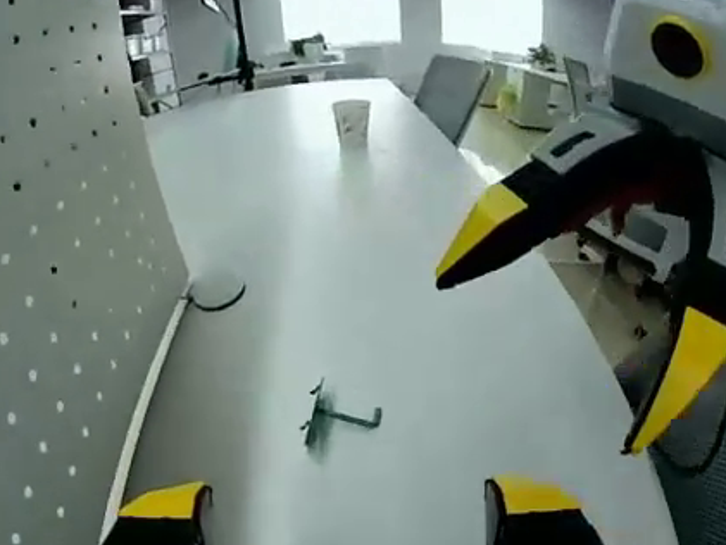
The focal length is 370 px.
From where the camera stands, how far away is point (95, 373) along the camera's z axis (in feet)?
0.554

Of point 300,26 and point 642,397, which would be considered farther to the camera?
point 300,26

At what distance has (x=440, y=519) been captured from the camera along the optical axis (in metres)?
0.159

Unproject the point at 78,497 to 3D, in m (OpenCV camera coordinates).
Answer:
(-0.155, 0.117, 0.124)

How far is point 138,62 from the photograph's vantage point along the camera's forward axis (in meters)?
2.764

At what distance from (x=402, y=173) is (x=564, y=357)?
1.203ft

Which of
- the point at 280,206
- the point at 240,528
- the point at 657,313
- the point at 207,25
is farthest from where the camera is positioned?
the point at 207,25

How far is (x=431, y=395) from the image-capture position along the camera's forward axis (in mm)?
226

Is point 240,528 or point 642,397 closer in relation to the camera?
point 240,528

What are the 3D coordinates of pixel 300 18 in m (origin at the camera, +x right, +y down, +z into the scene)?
(-0.772, -3.486, 4.030)

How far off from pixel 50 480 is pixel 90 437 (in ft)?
0.143

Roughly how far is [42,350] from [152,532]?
0.429 feet

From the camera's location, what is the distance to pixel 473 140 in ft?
10.683

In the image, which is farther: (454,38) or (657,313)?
(454,38)

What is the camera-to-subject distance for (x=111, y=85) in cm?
18.5

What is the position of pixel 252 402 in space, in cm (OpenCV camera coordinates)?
(-7.4, 8.6, 22.5)

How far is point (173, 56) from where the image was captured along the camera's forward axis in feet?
11.939

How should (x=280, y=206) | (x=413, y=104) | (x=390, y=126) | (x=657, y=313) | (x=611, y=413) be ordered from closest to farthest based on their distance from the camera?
(x=611, y=413) < (x=280, y=206) < (x=390, y=126) < (x=413, y=104) < (x=657, y=313)

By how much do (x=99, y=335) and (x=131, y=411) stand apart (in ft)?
0.199

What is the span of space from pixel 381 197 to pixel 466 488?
364mm

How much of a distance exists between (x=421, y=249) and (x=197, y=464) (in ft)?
0.914

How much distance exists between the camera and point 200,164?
2.133 ft

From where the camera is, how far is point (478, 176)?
52.5 cm
